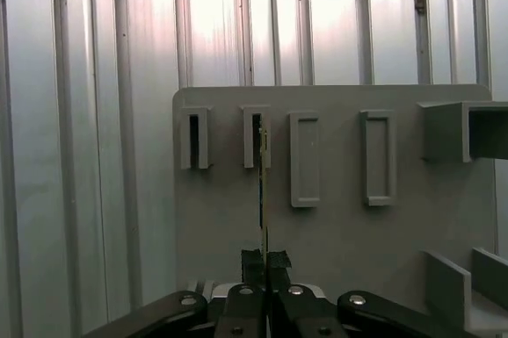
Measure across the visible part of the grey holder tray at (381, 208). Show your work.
Physical span ≈ 20.8 cm
Opposite edges: (177, 208), (495, 208)
Span in pixels = 495 − 177 = 318 px
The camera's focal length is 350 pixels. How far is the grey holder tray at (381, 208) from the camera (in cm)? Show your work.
Distance from the camera = focal length × physical span ÷ span in pixels = 350 × 20.8 ÷ 318 = 22.9 cm
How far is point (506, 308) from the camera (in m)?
0.199
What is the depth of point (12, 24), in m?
0.225
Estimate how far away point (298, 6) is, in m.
0.230
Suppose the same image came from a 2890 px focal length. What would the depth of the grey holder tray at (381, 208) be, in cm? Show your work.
Distance from the camera = focal length × physical span ÷ span in pixels = 2890 × 20.8 ÷ 318 = 189.0 cm
